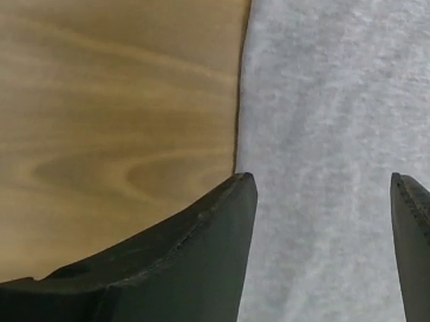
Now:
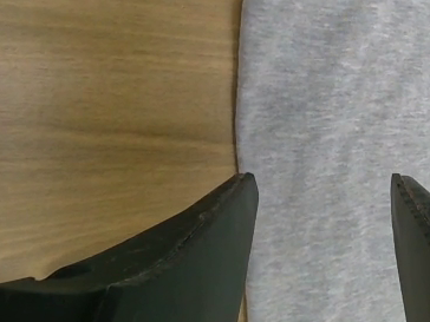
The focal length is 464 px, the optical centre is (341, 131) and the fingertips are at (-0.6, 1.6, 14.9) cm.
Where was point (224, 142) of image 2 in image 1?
[229, 72]
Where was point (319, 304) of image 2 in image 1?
[303, 256]
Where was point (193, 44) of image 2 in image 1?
out of view
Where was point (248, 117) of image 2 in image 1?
[256, 50]
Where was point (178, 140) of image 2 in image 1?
[184, 62]
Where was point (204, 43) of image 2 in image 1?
out of view
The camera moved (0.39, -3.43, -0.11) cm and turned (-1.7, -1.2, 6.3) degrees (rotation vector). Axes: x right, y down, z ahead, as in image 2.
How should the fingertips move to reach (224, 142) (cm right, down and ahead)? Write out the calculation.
Same point in image 1: (229, 72)
Lens distortion: small
Corrected for the turn = (229, 72) rotated by (1.7, 1.2, -6.3) degrees = (232, 70)
Parallax in y = 70 - 142 = -72 px
Pixels from centre = 70 - 131 = -61 px
Depth = (focal length · move down - pixels from centre · move ahead) / parallax = (464 · (-3.43) - (-61) · (-0.11)) / (-72) = (-1591.52 - 6.71) / (-72) = -1598.23 / (-72) = 22.2 cm
Right of the camera = (x - centre x) · depth / focal length = (224 - 341) · 22.2 / 464 = -5.6 cm
Down from the camera = (y - centre y) · depth / focal length = (142 - 131) · 22.2 / 464 = 0.5 cm
Offset = (right, down, depth) - fingertips = (-5.6, 0.5, 22.2) - (-0.6, 1.6, 14.9) = (-5.0, -1.1, 7.3) cm
Is that point where the fingertips would close? no
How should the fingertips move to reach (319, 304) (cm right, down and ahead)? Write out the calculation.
Same point in image 1: (303, 256)
Lens distortion: small
Corrected for the turn = (303, 256) rotated by (1.7, 1.2, -6.3) degrees = (326, 244)
Parallax in y = 244 - 304 = -60 px
Pixels from centre = 244 - 131 = 113 px
Depth = (focal length · move down - pixels from centre · move ahead) / parallax = (464 · (-3.43) - 113 · (-0.11)) / (-60) = (-1591.52 - (-12.43)) / (-60) = -1579.09 / (-60) = 26.3 cm
Right of the camera = (x - centre x) · depth / focal length = (319 - 341) · 26.3 / 464 = -1.2 cm
Down from the camera = (y - centre y) · depth / focal length = (304 - 131) · 26.3 / 464 = 9.8 cm
Offset = (right, down, depth) - fingertips = (-1.2, 9.8, 26.3) - (-0.6, 1.6, 14.9) = (-0.6, 8.2, 11.4) cm
Is that point where the fingertips would close? no
